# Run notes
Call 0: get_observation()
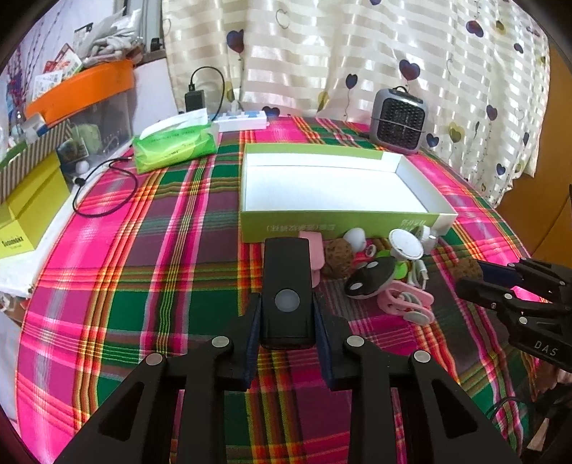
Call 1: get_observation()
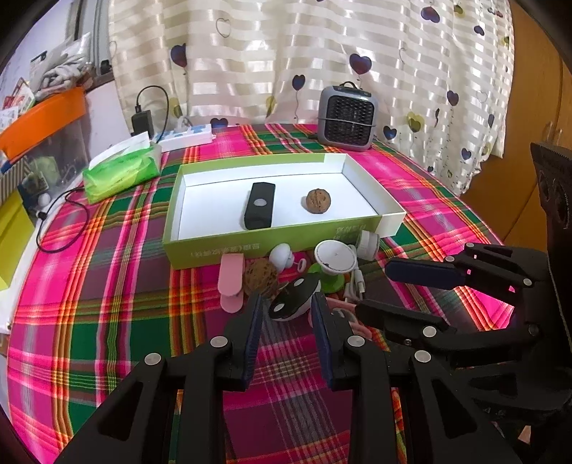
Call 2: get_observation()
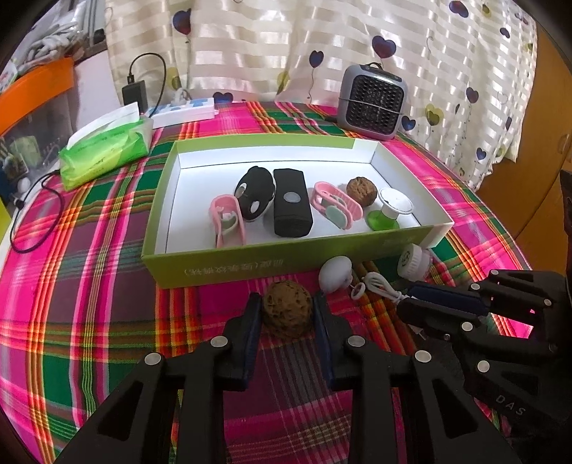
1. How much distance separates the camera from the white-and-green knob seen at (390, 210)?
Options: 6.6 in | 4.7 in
6.6 in
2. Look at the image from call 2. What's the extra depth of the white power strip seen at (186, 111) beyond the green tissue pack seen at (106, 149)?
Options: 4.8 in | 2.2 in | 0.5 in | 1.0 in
4.8 in
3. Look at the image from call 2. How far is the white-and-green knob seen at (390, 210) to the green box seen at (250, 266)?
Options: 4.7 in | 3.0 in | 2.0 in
4.7 in
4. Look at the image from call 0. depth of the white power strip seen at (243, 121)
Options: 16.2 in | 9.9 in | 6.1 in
16.2 in
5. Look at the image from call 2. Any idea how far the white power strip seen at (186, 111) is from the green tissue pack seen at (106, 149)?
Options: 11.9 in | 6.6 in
6.6 in
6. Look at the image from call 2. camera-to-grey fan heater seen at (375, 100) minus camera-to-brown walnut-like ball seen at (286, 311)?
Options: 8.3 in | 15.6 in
8.3 in
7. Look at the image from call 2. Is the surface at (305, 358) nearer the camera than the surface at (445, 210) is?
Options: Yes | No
Yes
